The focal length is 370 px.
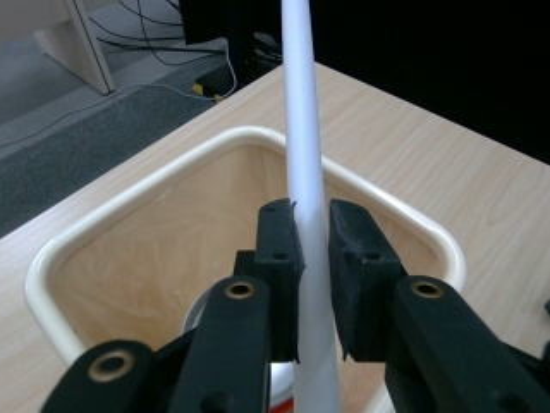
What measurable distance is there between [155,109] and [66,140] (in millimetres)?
353

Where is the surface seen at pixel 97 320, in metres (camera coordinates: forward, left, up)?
(0.204, 0.097, -0.062)

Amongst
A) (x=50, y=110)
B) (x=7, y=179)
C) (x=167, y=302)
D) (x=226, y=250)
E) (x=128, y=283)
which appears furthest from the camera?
(x=50, y=110)

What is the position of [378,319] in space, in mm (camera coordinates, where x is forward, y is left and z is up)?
(79, -22, -24)

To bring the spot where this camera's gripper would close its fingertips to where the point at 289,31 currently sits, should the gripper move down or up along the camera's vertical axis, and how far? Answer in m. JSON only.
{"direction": "up", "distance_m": 0.083}

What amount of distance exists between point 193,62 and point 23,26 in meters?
0.67

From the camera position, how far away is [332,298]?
0.312 ft

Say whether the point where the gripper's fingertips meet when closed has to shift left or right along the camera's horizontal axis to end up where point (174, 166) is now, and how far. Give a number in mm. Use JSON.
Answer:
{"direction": "left", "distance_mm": 68}

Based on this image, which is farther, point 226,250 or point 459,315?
point 226,250

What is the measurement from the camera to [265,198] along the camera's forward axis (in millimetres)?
267

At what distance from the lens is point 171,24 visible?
77.77 inches

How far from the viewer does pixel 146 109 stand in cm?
152.9

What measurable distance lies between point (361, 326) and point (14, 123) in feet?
5.86

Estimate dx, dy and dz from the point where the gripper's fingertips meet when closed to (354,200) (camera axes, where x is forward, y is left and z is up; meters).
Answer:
(0.096, -0.033, 0.011)

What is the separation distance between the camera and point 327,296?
96 mm

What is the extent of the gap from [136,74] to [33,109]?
442 mm

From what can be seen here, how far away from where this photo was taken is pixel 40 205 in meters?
1.22

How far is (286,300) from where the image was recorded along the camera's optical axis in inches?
3.07

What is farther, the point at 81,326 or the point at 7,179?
the point at 7,179

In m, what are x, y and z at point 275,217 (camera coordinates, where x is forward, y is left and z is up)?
(0.097, 0.000, -0.003)

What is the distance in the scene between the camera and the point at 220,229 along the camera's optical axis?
0.871ft

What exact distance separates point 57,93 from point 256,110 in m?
1.49

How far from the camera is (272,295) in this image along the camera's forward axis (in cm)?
7.8

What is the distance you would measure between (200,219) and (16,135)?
1.54 m

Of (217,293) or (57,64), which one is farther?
(57,64)

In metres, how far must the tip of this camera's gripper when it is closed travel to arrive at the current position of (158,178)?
0.12

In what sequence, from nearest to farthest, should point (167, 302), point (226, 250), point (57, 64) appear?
point (167, 302) → point (226, 250) → point (57, 64)
